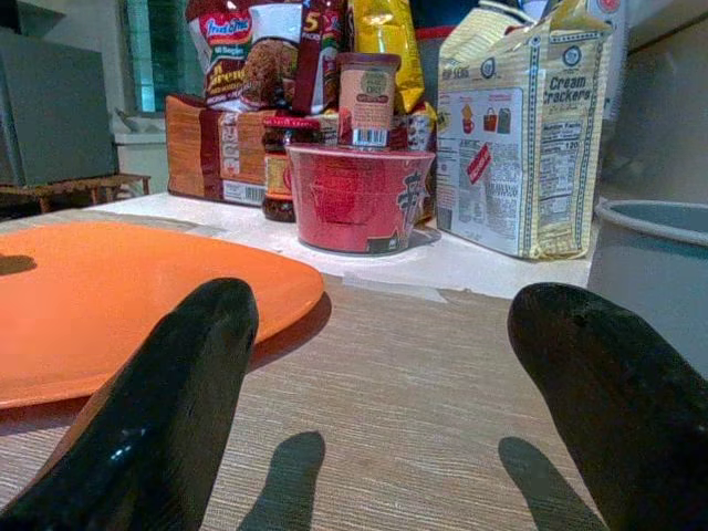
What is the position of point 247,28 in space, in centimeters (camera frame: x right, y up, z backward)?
(-11.6, 25.9, -49.2)

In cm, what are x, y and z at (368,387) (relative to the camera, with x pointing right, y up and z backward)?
(0.7, -5.2, -18.3)

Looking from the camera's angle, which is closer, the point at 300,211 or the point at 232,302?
the point at 232,302

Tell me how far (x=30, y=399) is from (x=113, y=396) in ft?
0.339

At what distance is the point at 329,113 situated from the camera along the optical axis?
50.4 centimetres

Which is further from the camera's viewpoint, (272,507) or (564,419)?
(272,507)

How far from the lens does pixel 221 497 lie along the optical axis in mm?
127

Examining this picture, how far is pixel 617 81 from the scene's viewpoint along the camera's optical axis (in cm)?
41.9

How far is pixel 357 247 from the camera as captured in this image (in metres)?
0.367

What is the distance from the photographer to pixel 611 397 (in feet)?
0.223

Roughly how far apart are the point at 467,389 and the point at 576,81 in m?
0.274

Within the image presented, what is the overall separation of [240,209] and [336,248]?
0.213 meters

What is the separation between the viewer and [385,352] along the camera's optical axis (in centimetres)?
21.1

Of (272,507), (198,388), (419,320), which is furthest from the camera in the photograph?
(419,320)

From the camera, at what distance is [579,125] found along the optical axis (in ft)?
1.161

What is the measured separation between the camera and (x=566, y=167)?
0.367 m

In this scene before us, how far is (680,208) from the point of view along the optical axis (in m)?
0.171

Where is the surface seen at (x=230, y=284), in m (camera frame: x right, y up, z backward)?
(-0.025, -0.005, -0.094)

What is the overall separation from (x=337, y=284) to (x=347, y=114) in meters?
0.173

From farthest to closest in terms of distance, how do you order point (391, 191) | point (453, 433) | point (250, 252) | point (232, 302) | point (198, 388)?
point (391, 191), point (250, 252), point (453, 433), point (232, 302), point (198, 388)

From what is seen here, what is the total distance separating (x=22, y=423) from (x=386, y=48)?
17.41 inches

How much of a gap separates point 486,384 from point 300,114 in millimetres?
400

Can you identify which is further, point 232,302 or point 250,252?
point 250,252
